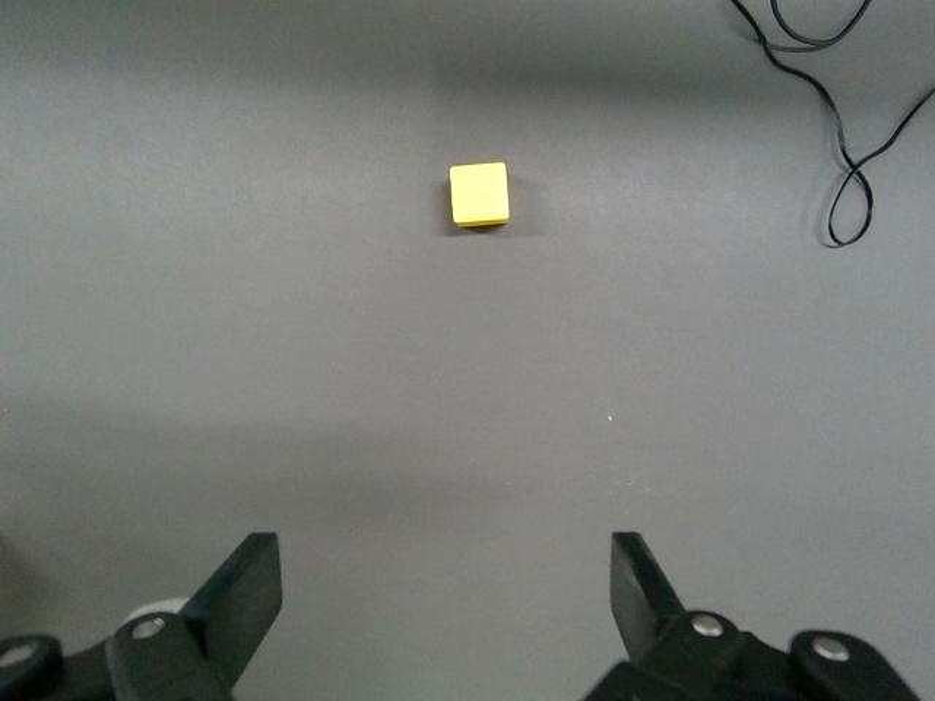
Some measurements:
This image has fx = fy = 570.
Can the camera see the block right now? Yep
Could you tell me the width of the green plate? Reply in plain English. I'd need a view that shows the green plate, and this one doesn't.
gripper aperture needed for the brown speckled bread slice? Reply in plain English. I can't see the brown speckled bread slice here.
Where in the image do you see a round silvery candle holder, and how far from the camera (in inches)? I can't spot any round silvery candle holder.
